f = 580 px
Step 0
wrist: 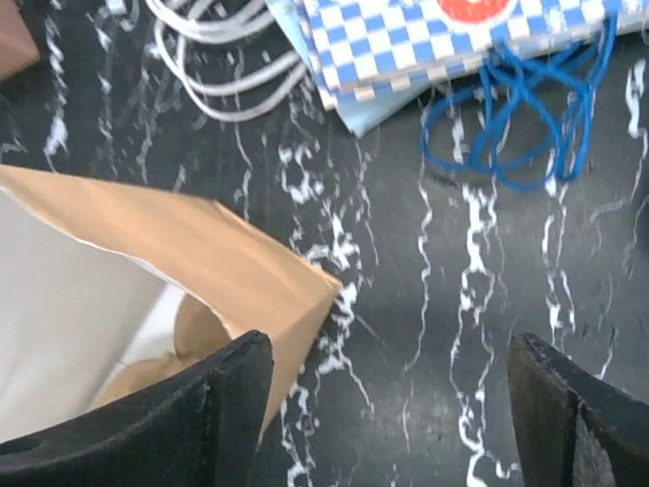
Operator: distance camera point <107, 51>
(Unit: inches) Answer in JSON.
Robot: {"estimate_in": 18.5}
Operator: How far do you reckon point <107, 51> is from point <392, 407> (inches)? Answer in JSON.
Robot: {"estimate_in": 13.4}
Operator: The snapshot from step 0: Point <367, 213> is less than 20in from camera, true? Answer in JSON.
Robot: {"estimate": true}
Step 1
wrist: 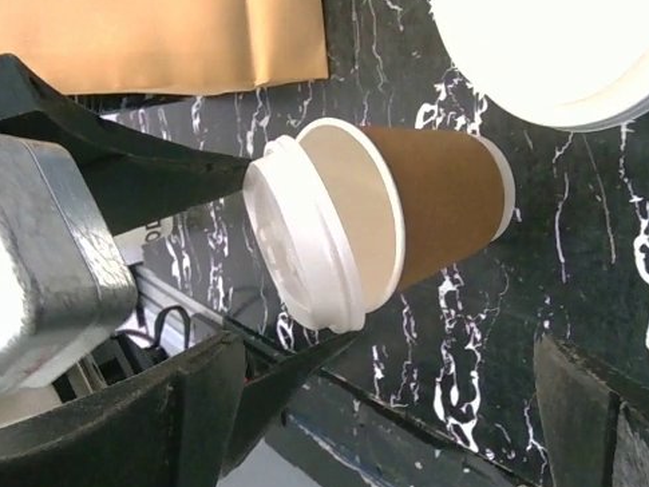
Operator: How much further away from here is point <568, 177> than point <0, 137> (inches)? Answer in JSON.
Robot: {"estimate_in": 5.6}
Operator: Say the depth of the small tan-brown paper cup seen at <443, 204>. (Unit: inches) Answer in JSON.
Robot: {"estimate_in": 10.0}
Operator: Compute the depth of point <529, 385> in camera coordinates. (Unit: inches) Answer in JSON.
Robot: {"estimate_in": 12.1}
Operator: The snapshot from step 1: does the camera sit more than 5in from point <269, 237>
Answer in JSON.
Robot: {"estimate": true}
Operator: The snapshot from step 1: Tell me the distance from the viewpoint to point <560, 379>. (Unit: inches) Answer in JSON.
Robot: {"estimate_in": 4.6}
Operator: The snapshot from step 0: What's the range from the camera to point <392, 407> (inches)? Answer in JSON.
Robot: {"estimate_in": 16.6}
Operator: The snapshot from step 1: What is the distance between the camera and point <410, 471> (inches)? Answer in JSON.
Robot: {"estimate_in": 16.8}
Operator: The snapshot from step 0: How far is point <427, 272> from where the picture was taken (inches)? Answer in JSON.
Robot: {"estimate_in": 16.6}
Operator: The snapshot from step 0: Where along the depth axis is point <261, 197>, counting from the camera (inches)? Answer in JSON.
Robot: {"estimate_in": 17.5}
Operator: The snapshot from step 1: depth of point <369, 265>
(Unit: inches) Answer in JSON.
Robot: {"estimate_in": 9.2}
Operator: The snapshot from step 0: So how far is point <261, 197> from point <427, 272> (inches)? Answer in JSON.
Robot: {"estimate_in": 5.3}
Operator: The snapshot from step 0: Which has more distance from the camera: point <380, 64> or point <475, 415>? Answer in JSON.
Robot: {"estimate": "point <475, 415>"}
